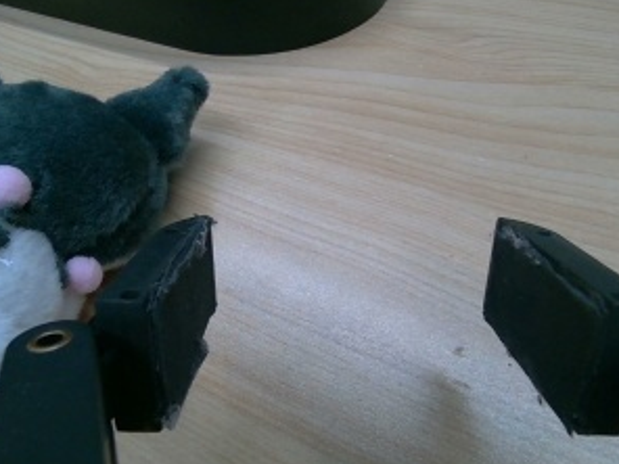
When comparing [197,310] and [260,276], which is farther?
[260,276]

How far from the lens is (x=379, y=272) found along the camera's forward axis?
0.455ft

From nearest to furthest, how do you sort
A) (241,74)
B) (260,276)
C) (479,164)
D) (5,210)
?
(5,210) < (260,276) < (479,164) < (241,74)

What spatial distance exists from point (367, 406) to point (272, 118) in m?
0.119

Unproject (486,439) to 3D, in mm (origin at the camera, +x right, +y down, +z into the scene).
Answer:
(43, 50, 109)

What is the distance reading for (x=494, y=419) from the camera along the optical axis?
111 mm

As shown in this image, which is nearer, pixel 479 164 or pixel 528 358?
pixel 528 358

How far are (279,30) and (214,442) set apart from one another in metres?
0.174

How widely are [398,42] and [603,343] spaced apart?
0.598 feet

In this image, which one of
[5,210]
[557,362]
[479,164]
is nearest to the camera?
[557,362]

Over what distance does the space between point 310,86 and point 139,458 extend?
154 mm

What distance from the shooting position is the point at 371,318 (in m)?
0.130

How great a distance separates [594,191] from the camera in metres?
0.154

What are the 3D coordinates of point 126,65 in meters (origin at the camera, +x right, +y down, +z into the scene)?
(-0.087, -0.079, 0.215)

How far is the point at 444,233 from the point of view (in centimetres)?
14.7

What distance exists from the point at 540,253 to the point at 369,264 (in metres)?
0.063

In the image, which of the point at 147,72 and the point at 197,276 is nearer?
the point at 197,276

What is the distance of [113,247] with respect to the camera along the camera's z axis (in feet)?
0.416

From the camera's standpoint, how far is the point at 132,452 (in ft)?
0.363

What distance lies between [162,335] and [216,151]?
115 millimetres

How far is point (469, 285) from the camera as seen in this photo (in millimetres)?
135

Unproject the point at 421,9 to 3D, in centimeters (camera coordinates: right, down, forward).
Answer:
(5.8, -11.5, 23.3)

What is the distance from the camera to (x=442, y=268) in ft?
0.454
